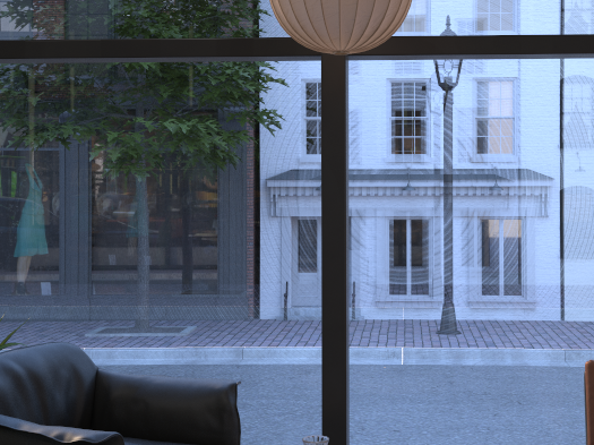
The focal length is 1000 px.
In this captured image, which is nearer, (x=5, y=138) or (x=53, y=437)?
(x=53, y=437)

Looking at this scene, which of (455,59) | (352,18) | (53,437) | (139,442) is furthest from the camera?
(455,59)

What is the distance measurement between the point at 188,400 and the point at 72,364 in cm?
48

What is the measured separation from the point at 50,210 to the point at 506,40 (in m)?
2.06

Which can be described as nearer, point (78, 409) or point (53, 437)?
point (53, 437)

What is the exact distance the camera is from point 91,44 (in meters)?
4.19

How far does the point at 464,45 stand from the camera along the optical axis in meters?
4.03

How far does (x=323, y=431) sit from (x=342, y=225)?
2.74 ft

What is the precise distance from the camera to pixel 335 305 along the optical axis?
407cm

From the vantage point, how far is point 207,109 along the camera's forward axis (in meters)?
4.30

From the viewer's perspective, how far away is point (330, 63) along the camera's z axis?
404cm

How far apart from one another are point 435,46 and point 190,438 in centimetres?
183

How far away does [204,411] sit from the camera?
3.91m

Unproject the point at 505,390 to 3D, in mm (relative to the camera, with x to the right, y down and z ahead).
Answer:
(876, 704, 4200)

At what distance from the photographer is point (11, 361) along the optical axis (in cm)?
373

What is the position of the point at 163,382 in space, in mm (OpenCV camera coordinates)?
(-526, 630, 4030)

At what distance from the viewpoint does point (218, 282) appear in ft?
14.2

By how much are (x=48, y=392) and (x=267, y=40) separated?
1624 millimetres

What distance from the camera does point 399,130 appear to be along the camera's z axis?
166 inches

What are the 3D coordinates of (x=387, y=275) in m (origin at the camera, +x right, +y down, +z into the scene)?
(0.38, 0.22, 4.24)

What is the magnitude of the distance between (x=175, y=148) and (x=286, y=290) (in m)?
0.77

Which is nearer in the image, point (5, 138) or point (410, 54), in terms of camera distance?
point (410, 54)

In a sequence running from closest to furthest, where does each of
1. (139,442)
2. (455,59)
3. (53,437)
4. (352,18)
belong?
1. (352,18)
2. (53,437)
3. (139,442)
4. (455,59)
